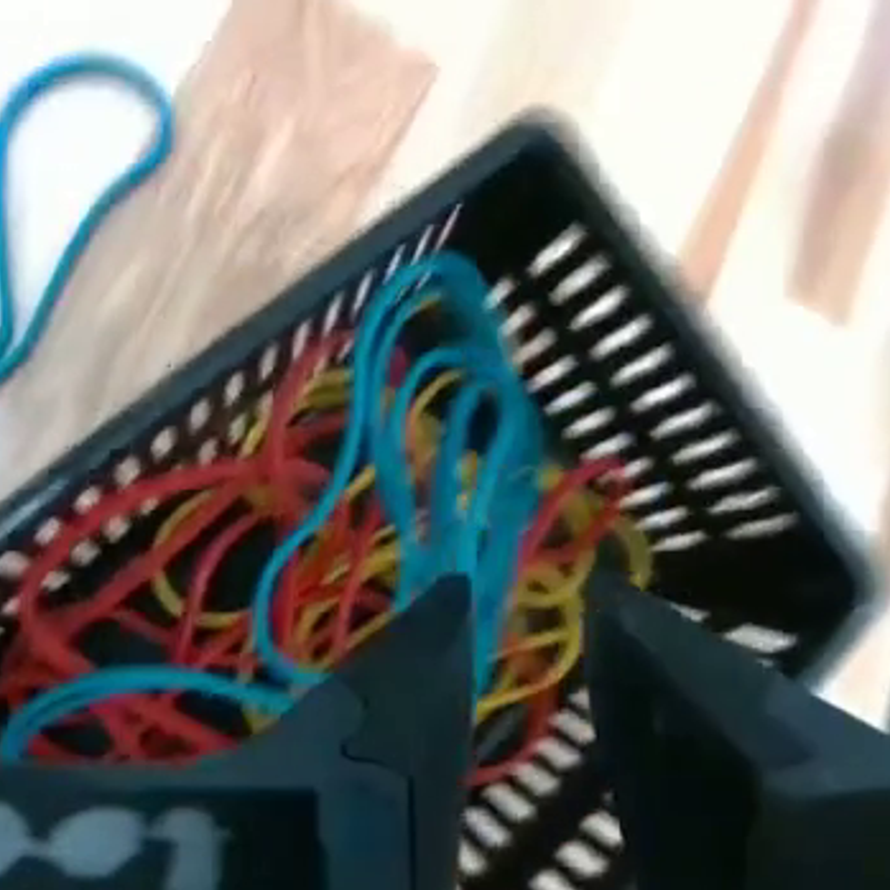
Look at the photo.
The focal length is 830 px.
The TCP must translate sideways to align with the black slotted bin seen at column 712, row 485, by 40 millimetres right.
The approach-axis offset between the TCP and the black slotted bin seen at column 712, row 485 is 60 millimetres.
